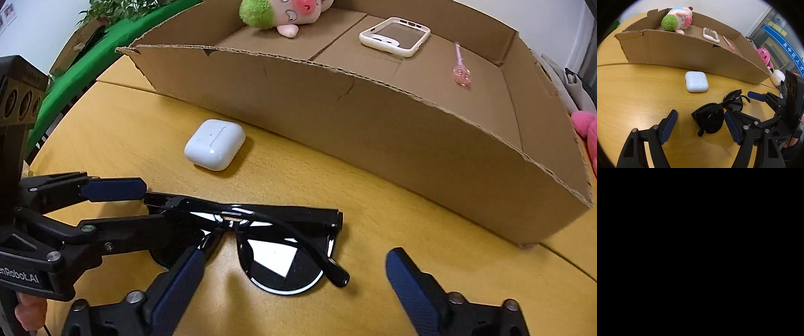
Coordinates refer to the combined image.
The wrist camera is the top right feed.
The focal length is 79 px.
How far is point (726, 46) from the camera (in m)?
0.31
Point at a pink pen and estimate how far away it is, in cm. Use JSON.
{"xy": [729, 43], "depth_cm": 31.6}
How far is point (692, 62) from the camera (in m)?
0.14
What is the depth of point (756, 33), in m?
0.63
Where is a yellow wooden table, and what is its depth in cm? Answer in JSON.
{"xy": [635, 90], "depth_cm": 10.4}
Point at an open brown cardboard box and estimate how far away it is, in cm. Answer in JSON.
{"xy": [687, 54], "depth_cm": 12.5}
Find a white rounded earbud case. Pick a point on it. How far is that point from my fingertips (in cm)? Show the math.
Where the fingertips would meet: pixel (700, 109), depth ≈ 13.1 cm
White rounded earbud case: pixel (696, 83), depth ≈ 13.8 cm
Forward = object depth − fingertip depth = 13.8 − 13.1 = 0.7 cm
Right of the fingertips ≈ -0.7 cm
Down from the fingertips ≈ -4.4 cm
Straight-line distance = √(forward² + right² + down²) = √(0.7² + (-0.7)² + (-4.4)²) = 4.5 cm
